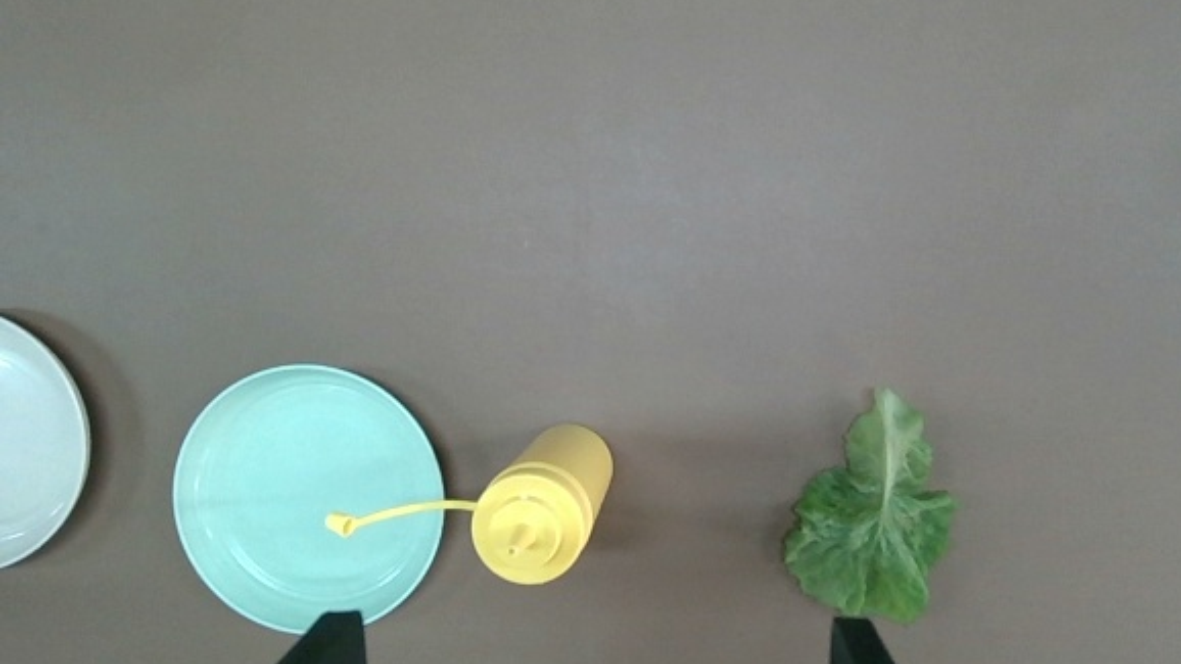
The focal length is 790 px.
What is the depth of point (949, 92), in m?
0.56
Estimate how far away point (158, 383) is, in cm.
58.9
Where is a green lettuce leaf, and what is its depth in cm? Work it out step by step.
Pixel: (875, 522)
Edge pixels: (807, 482), (948, 532)
Size in pixels = √((948 − 807)² + (532 − 482)²) = 150 px
Physical size ≈ 10.8 cm
Depth = focal length × physical size / size in pixels = 790 × 10.8 / 150 = 56.9 cm
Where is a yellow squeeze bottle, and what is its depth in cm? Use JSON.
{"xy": [538, 505], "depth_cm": 41.2}
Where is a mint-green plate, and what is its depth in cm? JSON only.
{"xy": [309, 497], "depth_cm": 58.6}
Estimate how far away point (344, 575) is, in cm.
58.9
